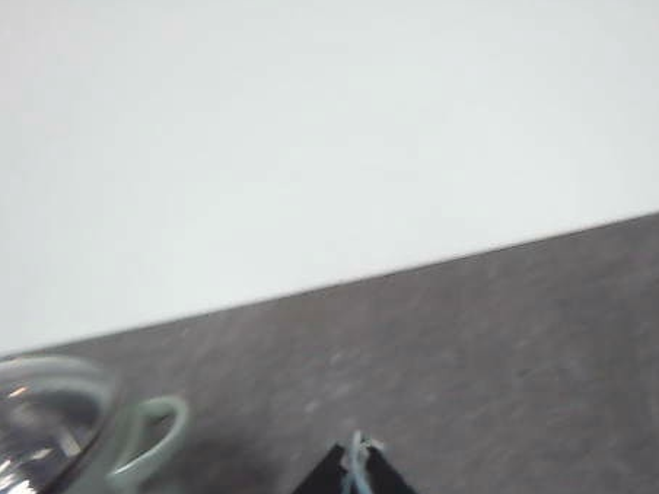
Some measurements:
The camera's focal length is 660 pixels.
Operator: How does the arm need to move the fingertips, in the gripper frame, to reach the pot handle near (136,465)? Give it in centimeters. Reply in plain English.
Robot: Approximately 11.8 centimeters to the left, 12.1 centimeters down and 18.6 centimeters forward.
